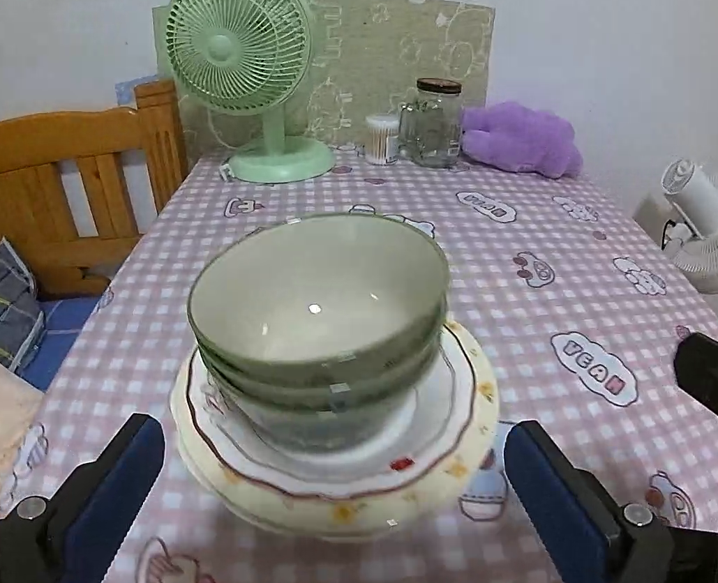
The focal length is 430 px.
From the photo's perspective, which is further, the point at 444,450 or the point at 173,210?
the point at 173,210

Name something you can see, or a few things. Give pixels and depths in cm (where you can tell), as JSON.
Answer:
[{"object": "green desk fan", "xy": [251, 90], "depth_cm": 49.3}, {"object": "pink checked table", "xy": [572, 299], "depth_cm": 41.1}, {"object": "glass jar", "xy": [430, 125]}, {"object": "cotton-swab tub", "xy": [382, 139], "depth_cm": 64.7}, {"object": "purple plush", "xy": [527, 146], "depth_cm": 65.6}]

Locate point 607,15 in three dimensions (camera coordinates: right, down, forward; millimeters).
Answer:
(481, -521, 589)

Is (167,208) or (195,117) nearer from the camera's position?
(167,208)

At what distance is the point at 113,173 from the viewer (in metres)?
0.72

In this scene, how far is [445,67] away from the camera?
0.67 m

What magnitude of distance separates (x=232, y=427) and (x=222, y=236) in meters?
0.31

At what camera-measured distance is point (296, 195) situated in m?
0.57

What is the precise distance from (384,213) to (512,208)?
0.19m

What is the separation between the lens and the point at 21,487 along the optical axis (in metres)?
0.21

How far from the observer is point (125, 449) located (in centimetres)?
8.3

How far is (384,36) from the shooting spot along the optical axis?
0.64 meters

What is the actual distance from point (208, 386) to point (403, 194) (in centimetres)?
41.9

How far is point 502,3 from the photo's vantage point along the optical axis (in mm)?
596

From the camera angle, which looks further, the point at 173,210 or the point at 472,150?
the point at 472,150

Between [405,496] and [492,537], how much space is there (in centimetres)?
7.5

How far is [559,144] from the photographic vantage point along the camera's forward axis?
0.66 meters

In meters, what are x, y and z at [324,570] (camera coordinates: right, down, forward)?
(-0.017, 0.155, 0.202)
